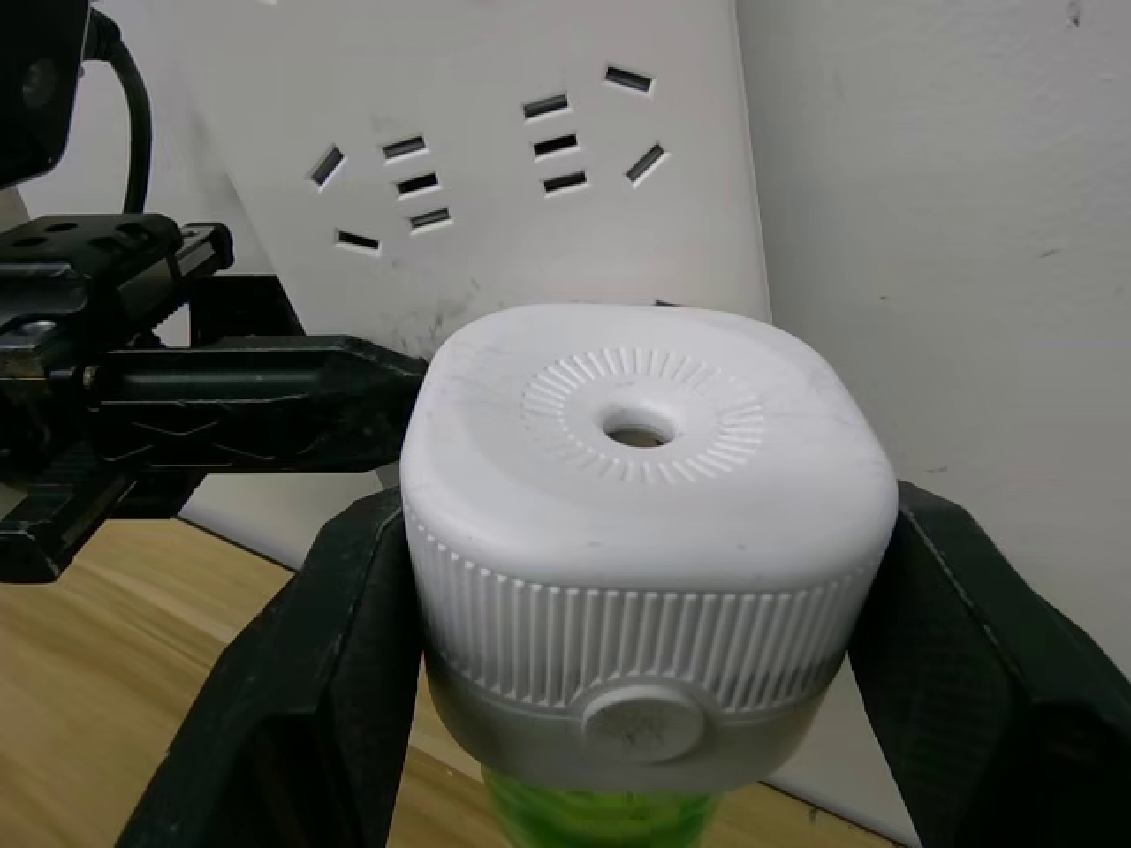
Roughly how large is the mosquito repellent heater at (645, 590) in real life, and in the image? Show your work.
Physical span ≈ 6.6 cm
Endpoints: (640, 792), (654, 308)
Apparent span = √((654 − 640)² + (792 − 308)²) = 484 px
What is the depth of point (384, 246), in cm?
12.1
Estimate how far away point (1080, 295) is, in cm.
13.8
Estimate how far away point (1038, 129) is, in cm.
12.5
